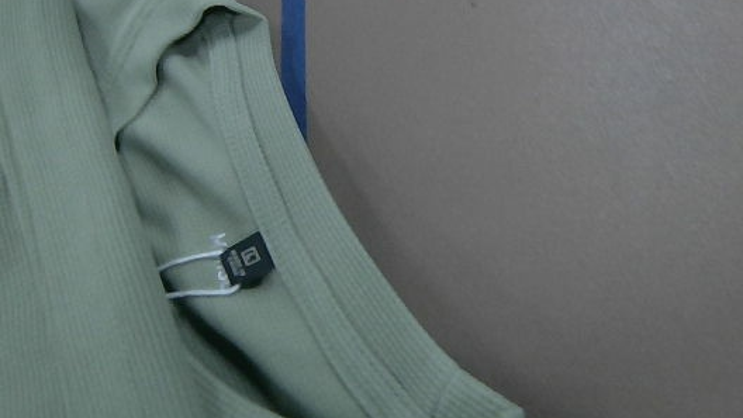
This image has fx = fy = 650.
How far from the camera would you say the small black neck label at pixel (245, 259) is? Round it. 8 inches.
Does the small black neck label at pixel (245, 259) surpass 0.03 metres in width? No.
